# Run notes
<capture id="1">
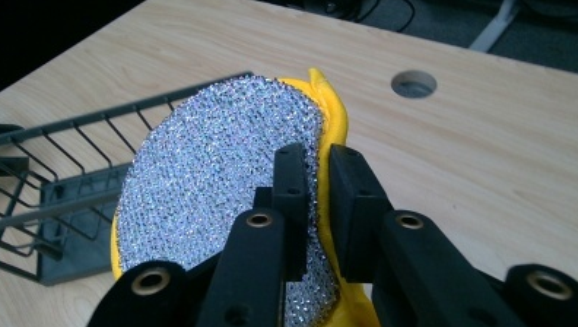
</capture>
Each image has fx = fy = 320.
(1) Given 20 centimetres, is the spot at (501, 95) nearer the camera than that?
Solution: No.
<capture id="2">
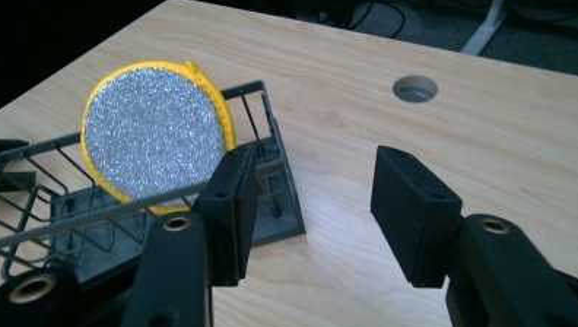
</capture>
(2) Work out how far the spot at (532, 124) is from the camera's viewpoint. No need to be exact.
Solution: 31 centimetres.
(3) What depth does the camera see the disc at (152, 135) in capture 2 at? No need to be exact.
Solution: 24 centimetres.
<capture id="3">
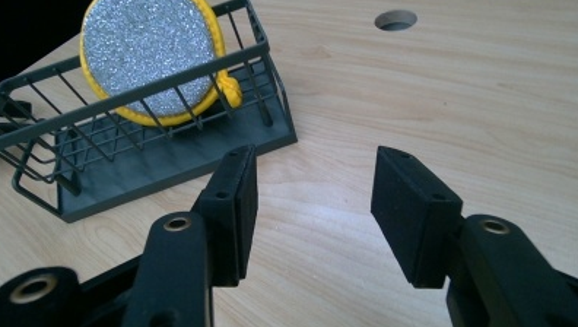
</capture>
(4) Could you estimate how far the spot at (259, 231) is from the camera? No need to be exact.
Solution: 25 centimetres.
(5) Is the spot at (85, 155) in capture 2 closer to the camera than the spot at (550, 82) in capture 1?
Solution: Yes.
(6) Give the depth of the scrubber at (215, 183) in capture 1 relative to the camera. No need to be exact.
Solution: 12 centimetres.
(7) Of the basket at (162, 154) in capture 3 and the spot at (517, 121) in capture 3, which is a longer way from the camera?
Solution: The basket at (162, 154) in capture 3.
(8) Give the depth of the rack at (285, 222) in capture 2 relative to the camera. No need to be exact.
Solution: 28 centimetres.
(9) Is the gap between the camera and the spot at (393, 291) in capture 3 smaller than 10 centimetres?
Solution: No.
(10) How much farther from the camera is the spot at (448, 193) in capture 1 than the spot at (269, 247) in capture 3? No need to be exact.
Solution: 4 centimetres.
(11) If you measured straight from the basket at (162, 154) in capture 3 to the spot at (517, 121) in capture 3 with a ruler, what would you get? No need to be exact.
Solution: 31 centimetres.
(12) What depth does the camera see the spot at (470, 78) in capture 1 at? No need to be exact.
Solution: 35 centimetres.
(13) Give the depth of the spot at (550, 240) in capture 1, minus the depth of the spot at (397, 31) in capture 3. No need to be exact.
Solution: -13 centimetres.
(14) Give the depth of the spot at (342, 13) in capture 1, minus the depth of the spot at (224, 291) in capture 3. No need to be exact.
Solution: 140 centimetres.
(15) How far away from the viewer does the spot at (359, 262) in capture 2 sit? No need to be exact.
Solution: 26 centimetres.
